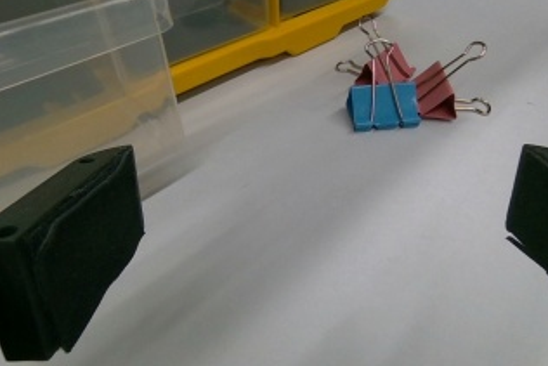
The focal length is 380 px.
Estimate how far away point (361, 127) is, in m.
0.234
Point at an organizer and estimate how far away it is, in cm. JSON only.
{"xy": [51, 87], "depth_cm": 12.8}
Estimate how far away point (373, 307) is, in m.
0.154
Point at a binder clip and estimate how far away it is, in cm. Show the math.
Location: (380, 101)
Opposite edges: (350, 90), (404, 81)
Size in the image = sqrt((404 - 350)**2 + (90 - 81)**2) = 55 px
Real size ~ 3.6 cm
Depth = focal length * real size / size in the image = 380 * 3.6 / 55 = 24.9 cm
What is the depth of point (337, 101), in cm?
26.0
